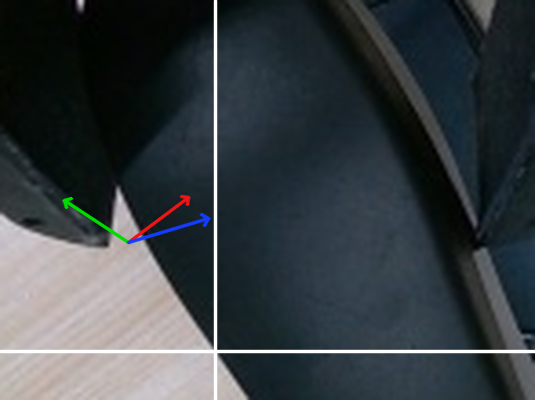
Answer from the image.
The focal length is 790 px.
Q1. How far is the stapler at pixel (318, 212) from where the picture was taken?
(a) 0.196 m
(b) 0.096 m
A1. (b) 0.096 m

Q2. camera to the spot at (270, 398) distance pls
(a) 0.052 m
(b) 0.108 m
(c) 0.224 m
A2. (b) 0.108 m

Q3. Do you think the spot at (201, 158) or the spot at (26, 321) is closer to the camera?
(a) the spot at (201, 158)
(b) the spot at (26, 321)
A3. (a) the spot at (201, 158)

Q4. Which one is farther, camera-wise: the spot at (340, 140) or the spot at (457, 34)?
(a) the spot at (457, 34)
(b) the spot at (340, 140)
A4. (a) the spot at (457, 34)

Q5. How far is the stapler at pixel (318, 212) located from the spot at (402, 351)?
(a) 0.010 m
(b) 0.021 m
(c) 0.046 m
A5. (b) 0.021 m

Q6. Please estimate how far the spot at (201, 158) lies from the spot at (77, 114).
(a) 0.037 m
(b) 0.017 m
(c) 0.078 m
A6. (b) 0.017 m

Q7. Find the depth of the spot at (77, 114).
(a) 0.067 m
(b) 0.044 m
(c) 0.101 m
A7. (c) 0.101 m

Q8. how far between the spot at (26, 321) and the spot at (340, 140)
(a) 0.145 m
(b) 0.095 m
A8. (a) 0.145 m

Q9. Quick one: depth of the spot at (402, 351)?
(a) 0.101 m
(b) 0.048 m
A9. (a) 0.101 m

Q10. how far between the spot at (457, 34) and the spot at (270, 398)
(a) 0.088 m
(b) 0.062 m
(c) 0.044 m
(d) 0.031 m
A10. (a) 0.088 m

